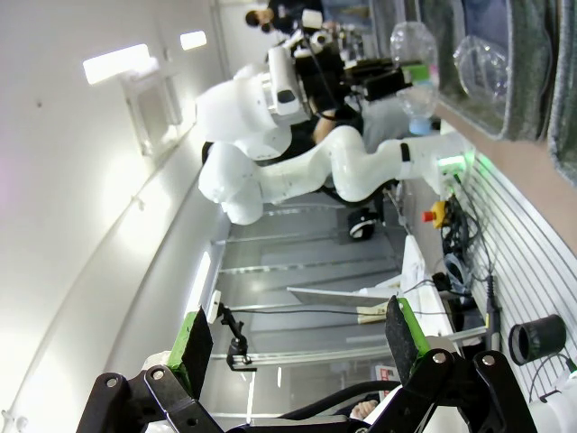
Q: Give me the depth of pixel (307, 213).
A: Approx. 480.9 cm.
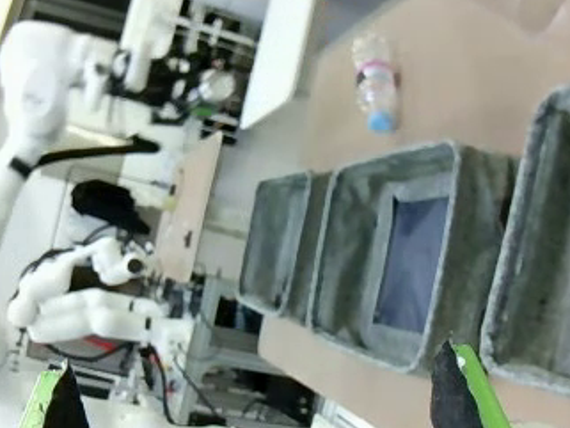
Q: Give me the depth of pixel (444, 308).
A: Approx. 55.6 cm.
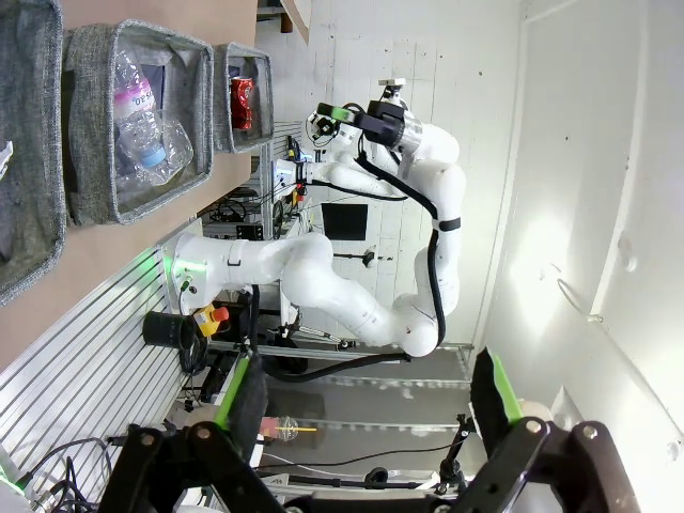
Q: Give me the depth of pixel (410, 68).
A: Approx. 311.5 cm.
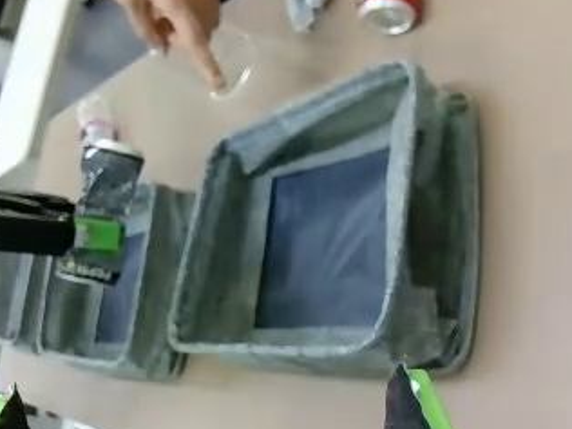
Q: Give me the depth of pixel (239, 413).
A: Approx. 63.3 cm.
